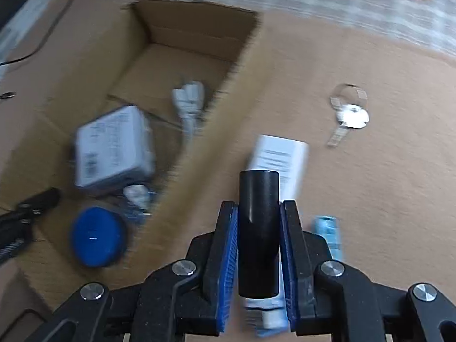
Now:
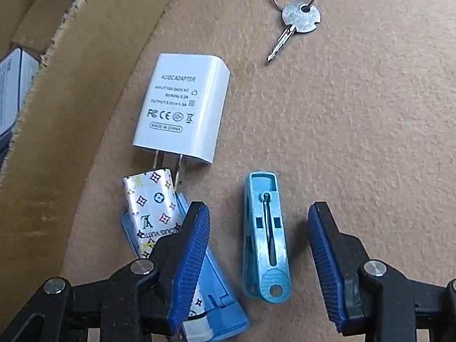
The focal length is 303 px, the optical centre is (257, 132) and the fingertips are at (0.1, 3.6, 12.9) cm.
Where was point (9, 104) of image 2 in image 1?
[127, 149]
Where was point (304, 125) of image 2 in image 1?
[352, 189]
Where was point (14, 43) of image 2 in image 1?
[116, 97]
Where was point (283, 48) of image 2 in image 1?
[340, 137]
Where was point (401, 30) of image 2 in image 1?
[416, 127]
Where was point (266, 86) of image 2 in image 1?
[327, 162]
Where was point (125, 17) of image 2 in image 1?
[239, 106]
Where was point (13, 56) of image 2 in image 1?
[128, 111]
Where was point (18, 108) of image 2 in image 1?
[139, 155]
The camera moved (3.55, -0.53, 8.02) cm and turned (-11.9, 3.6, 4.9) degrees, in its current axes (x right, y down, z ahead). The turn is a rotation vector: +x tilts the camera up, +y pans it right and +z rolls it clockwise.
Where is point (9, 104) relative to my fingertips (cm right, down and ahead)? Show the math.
In image 1: (127, 149)
Lens distortion: too large to triangulate
Depth by eye ≈ 13.9 cm
Right of the camera ≈ -15.3 cm
Down from the camera ≈ -1.7 cm
Offset = (right, down, depth) - fingertips = (-15.3, -1.7, 13.9) - (0.1, 3.6, 12.9) = (-15.4, -5.3, 1.0) cm
Is that point where the fingertips would close? no
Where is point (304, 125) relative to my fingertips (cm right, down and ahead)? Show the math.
In image 1: (352, 189)
Lens distortion: too large to triangulate
Depth by eye ≈ 14.2 cm
Right of the camera = (x - centre x) * depth / focal length = (304 - 257) * 14.2 / 303 = 2.2 cm
Down from the camera = (y - centre y) * depth / focal length = (125 - 132) * 14.2 / 303 = -0.3 cm
Offset = (right, down, depth) - fingertips = (2.2, -0.3, 14.2) - (0.1, 3.6, 12.9) = (2.1, -3.9, 1.3) cm
Is that point where the fingertips would close? no
